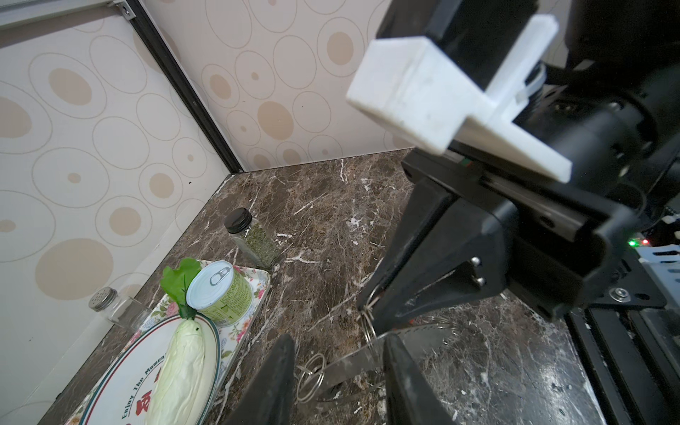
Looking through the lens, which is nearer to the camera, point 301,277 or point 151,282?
point 301,277

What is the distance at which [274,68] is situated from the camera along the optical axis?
22.25 inches

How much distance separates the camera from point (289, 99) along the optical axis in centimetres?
60.8

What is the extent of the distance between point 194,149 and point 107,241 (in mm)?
298

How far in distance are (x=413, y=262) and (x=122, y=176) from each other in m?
0.65

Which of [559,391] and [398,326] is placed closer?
[398,326]

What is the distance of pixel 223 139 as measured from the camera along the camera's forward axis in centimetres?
73.3

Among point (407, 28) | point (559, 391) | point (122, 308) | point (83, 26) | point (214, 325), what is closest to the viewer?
point (407, 28)

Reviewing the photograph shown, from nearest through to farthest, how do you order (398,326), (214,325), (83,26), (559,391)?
(398,326) → (559,391) → (214,325) → (83,26)

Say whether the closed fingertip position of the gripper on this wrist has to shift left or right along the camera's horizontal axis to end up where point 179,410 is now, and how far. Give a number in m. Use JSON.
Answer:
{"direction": "left", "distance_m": 0.181}

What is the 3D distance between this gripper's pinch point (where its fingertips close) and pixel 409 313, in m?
0.06

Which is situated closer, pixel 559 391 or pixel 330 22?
pixel 559 391

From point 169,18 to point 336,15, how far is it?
390 mm

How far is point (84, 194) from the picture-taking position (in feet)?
1.50

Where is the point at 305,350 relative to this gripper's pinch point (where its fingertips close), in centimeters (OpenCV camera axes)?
(-4.2, 12.1, 21.8)

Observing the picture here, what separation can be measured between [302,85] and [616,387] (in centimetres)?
66.2

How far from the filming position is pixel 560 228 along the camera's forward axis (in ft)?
0.31

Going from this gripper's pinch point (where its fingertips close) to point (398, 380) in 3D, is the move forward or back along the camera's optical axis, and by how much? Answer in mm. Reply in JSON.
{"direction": "back", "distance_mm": 24}

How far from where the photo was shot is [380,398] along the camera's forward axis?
257 mm

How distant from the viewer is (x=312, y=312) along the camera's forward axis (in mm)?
347

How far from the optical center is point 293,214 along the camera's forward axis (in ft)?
1.68

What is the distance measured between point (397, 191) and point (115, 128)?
0.61m

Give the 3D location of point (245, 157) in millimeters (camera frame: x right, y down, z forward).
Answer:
(-298, -165, 773)

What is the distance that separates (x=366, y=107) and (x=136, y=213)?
2.144 feet

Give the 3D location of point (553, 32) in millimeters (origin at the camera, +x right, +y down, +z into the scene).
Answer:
(61, -48, 67)

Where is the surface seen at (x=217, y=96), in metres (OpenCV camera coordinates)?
(-0.328, -0.294, 0.648)

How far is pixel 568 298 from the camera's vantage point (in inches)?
4.11
